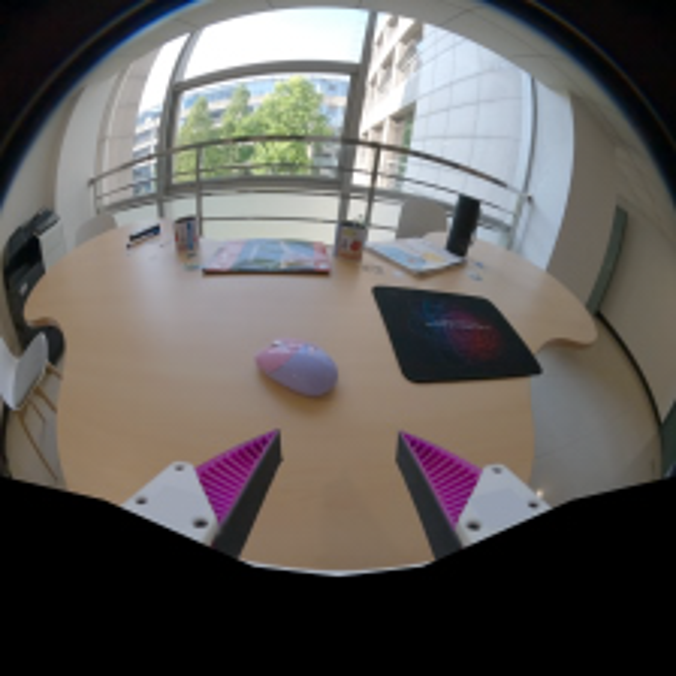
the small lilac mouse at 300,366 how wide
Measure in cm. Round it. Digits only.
5
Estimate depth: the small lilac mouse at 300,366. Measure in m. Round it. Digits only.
0.29
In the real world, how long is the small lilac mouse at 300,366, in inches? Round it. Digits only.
3
